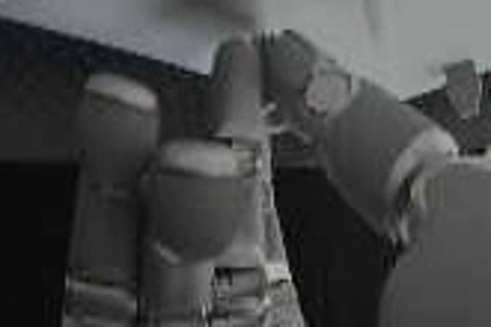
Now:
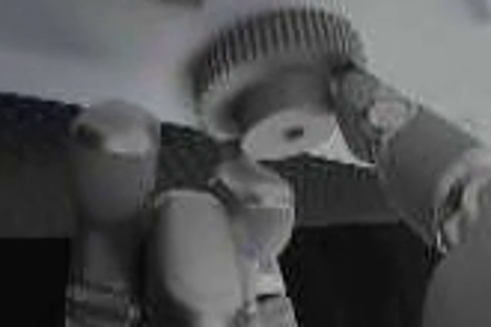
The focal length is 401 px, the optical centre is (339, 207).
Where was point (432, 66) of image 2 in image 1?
out of view
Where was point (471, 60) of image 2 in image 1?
out of view
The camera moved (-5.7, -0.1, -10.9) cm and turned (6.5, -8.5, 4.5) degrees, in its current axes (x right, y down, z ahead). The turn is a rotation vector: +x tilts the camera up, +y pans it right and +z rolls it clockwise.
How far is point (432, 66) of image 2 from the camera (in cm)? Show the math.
In image 1: out of view, so can't triangulate
Estimated depth ≈ 16.9 cm
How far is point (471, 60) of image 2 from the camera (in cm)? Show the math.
In image 1: out of view, so can't triangulate
Estimated depth ≈ 17.1 cm
